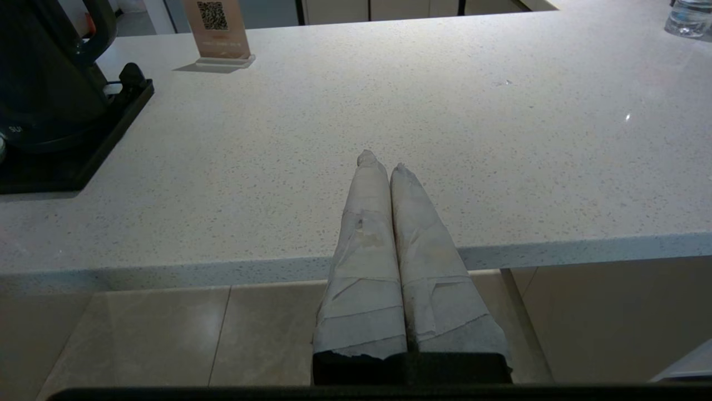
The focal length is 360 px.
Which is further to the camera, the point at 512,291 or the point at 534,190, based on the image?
the point at 512,291

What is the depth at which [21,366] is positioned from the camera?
3.453ft

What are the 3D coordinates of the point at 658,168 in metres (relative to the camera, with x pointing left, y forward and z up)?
(-0.350, 0.410, 0.042)

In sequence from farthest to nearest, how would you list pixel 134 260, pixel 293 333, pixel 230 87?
pixel 293 333
pixel 230 87
pixel 134 260

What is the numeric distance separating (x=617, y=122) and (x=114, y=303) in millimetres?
1534

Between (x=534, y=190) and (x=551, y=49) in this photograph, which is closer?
(x=534, y=190)

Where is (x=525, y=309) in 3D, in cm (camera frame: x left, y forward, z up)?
(-57.0, 120.7, -35.3)

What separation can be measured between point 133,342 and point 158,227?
1.060 metres

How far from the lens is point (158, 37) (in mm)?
744

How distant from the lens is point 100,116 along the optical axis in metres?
0.489

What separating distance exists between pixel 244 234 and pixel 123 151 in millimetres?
246

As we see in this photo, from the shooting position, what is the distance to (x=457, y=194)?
394mm

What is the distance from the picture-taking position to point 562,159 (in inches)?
16.87

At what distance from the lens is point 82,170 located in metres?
0.429

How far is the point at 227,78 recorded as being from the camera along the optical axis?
1.976 ft

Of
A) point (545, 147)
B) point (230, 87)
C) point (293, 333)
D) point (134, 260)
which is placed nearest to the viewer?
point (134, 260)

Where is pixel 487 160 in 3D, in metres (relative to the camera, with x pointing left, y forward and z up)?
(-0.157, 0.430, 0.053)

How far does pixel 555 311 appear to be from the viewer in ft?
3.282

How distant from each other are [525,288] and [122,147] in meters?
1.151

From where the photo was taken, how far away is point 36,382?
42.63 inches

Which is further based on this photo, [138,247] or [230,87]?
[230,87]

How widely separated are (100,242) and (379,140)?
12.95 inches

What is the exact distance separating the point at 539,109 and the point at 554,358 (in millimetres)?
839
